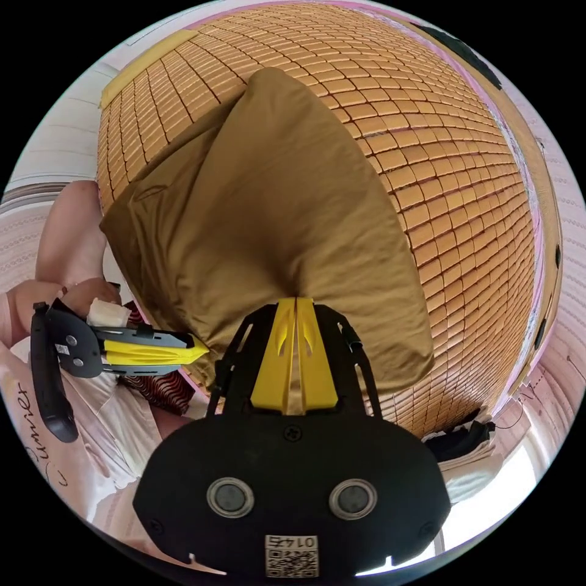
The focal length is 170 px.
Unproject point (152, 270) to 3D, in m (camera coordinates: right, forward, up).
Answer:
(-0.212, 0.206, 0.044)

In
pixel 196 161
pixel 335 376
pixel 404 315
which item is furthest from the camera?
pixel 404 315

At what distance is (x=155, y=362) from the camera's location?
169 millimetres

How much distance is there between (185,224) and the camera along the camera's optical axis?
186 mm

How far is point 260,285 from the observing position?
0.687ft

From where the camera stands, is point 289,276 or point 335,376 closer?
point 335,376

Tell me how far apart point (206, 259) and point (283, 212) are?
0.114m

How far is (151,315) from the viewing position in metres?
0.229

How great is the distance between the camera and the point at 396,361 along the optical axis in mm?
245

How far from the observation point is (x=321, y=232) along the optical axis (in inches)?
7.44

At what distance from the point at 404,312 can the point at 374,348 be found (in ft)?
0.228

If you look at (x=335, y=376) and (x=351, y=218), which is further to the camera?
(x=351, y=218)

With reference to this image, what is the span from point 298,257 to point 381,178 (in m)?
0.147

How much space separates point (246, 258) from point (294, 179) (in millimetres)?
109

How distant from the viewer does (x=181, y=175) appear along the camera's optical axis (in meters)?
0.164

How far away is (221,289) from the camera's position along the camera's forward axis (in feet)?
0.698

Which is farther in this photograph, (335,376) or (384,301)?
(384,301)

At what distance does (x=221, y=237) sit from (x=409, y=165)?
0.873 ft

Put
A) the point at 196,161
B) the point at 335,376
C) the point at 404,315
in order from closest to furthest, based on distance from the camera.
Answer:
the point at 335,376
the point at 196,161
the point at 404,315

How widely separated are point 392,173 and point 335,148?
0.259 feet

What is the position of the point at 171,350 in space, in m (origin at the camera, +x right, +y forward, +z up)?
(-0.151, 0.177, -0.062)

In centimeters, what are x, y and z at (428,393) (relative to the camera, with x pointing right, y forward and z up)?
(29.7, 27.2, -20.5)

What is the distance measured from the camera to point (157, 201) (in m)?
0.173
